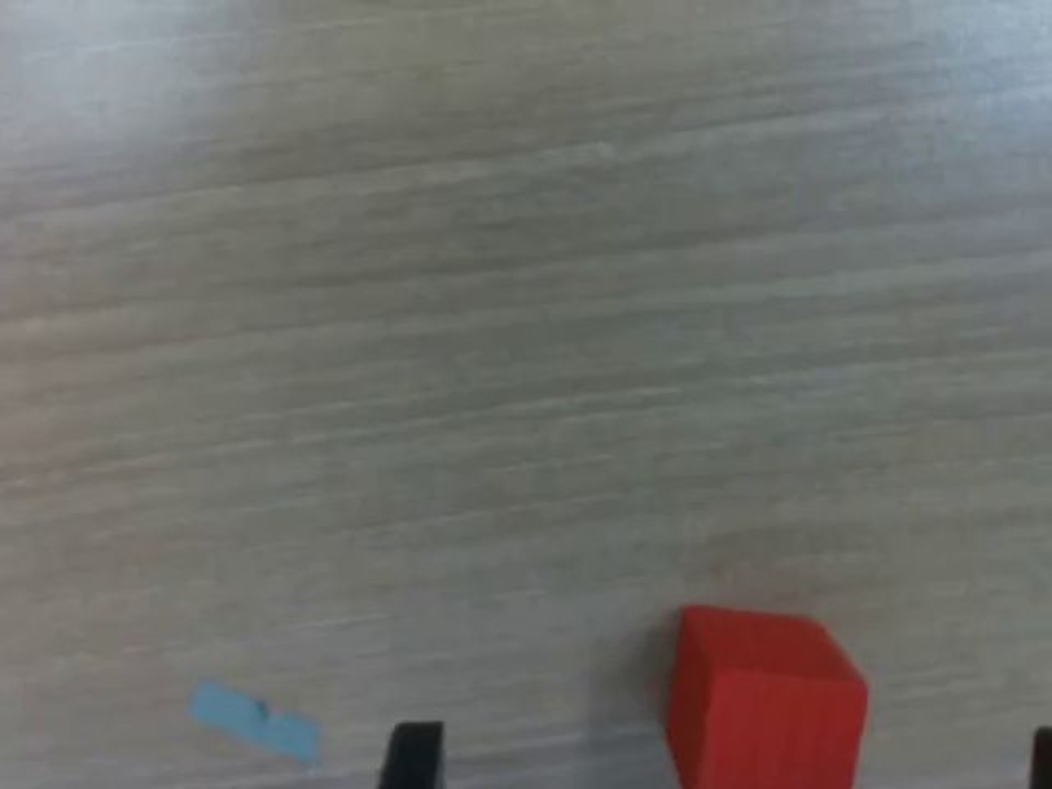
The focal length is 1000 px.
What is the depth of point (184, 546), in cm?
17.6
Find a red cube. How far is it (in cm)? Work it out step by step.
Pixel: (768, 697)
Endpoints: (673, 695), (864, 715)
Apparent size = sqrt((864 - 673)^2 + (715 - 695)^2) = 192 px
Physical size: about 3.3 cm
Depth = focal length * physical size / apparent size = 1000 * 3.3 / 192 = 17.2 cm
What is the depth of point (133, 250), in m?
0.166
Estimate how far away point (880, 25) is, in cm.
16.5
